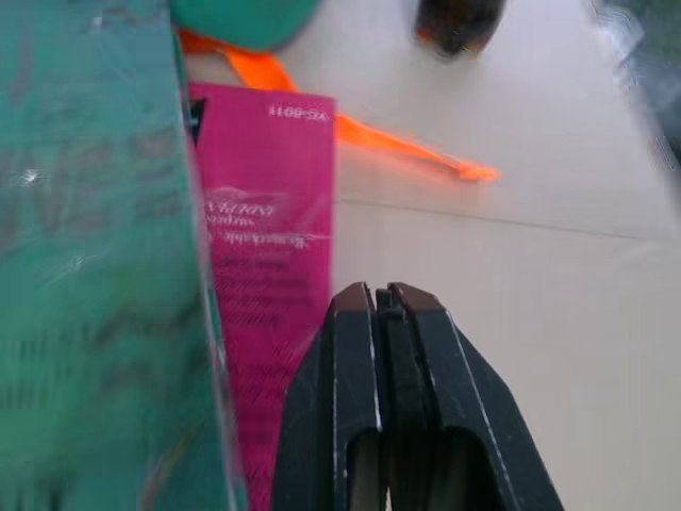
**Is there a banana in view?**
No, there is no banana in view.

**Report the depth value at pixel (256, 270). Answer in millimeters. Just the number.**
136

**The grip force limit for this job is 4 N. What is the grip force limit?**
4 N

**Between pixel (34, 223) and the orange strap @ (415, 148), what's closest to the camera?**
pixel (34, 223)

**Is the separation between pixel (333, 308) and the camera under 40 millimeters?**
Nope.

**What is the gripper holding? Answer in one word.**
Nothing

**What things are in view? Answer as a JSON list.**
["green package", "flat pink packet with printed text", "orange strap", "round green object", "dark object", "black gripper", "pale surface"]

